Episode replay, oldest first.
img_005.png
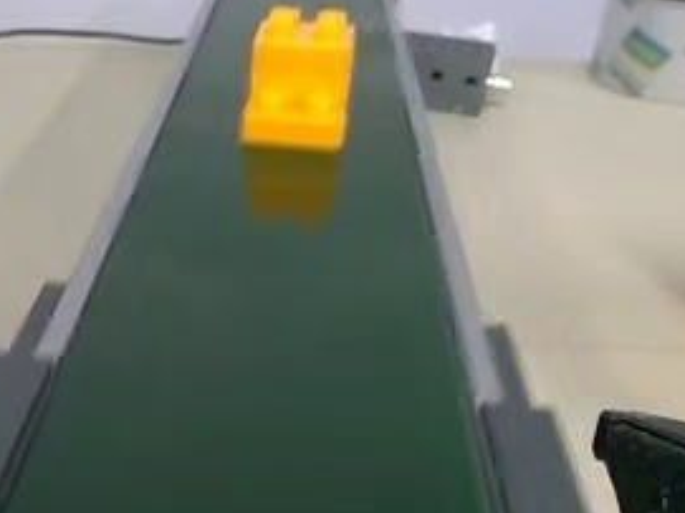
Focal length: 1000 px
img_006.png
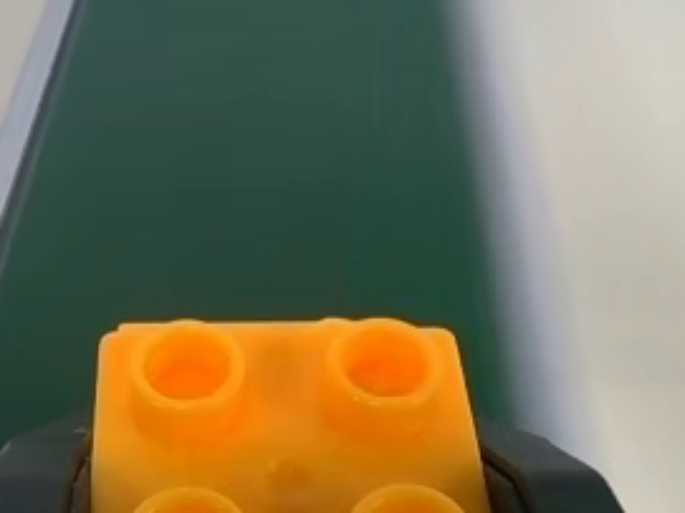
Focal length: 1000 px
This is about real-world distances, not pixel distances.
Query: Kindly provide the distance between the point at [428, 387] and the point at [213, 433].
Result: Around 0.018 metres.
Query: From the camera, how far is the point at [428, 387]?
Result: Around 0.082 metres.
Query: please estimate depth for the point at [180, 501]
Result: Around 0.071 metres.
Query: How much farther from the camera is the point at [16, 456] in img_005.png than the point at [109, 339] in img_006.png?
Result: 0.058 metres.
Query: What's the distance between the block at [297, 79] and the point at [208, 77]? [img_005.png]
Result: Around 0.073 metres.
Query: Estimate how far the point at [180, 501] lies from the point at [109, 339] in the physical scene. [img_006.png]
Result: Around 0.021 metres.
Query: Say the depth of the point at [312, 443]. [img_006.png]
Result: Around 0.080 metres.
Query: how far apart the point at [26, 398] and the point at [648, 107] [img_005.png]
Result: Around 0.553 metres.
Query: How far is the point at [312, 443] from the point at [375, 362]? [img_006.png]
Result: Around 0.010 metres.
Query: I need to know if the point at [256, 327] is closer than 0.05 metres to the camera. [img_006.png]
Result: No.
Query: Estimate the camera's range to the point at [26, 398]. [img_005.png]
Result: Around 0.161 metres.
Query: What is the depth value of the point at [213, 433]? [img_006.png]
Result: Around 0.079 metres.
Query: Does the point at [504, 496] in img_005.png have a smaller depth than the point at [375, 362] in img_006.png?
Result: No.
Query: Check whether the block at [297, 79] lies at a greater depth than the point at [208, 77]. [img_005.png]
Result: No.
